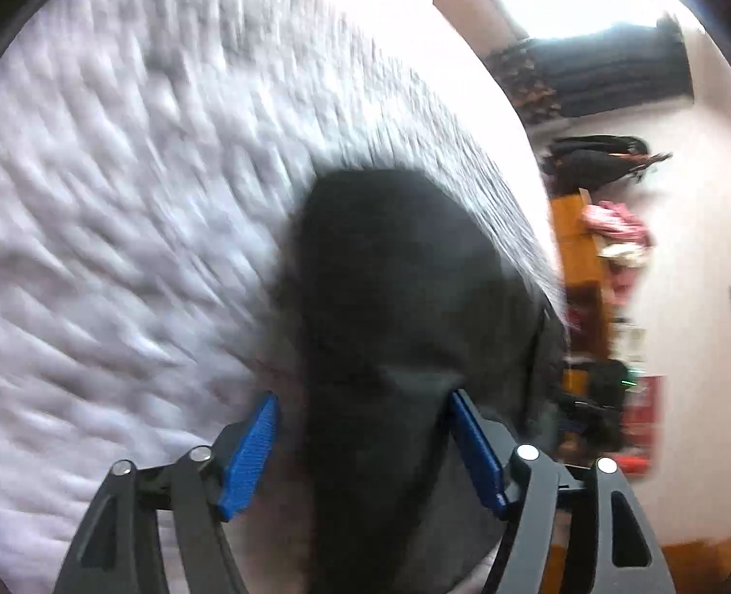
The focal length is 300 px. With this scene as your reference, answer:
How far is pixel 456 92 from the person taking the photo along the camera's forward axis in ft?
1.354

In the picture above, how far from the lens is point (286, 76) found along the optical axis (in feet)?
0.487

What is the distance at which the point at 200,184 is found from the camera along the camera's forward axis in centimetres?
10.8

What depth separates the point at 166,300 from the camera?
0.094 meters

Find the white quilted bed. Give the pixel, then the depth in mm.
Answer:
[123, 229], 82 mm

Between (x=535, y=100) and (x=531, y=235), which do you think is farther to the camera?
(x=535, y=100)

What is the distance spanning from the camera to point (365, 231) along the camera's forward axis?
13.2 centimetres

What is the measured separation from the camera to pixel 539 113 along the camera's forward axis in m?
2.453

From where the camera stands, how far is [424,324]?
0.437ft

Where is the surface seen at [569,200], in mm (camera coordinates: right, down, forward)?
(1674, -825, 1928)

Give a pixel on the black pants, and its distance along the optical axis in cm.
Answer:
[393, 335], 12.7 cm

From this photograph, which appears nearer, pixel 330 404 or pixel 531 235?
pixel 330 404

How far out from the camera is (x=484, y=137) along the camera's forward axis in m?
0.454

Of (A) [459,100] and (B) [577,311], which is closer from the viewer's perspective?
(A) [459,100]

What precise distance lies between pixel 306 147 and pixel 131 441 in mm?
168

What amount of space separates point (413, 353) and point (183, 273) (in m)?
0.103

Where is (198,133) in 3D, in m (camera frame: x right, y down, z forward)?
(-0.077, -0.078, 0.107)

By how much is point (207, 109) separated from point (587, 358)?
2.371m

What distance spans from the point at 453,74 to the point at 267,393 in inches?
24.66
